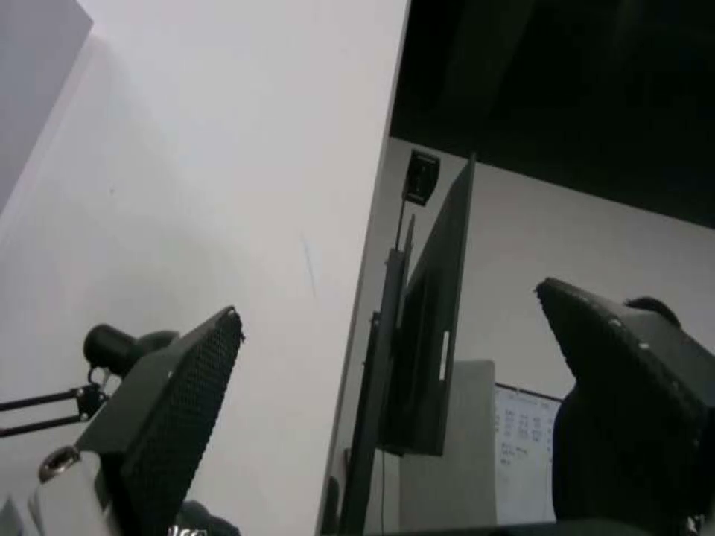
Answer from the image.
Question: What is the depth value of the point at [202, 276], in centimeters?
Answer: 82.1cm

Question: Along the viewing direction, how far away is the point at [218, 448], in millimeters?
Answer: 745mm

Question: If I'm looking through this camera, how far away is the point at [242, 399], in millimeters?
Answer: 772mm

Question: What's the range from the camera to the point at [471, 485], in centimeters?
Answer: 147.3cm

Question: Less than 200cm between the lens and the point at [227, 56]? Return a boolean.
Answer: True

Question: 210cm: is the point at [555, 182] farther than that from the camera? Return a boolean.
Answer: True

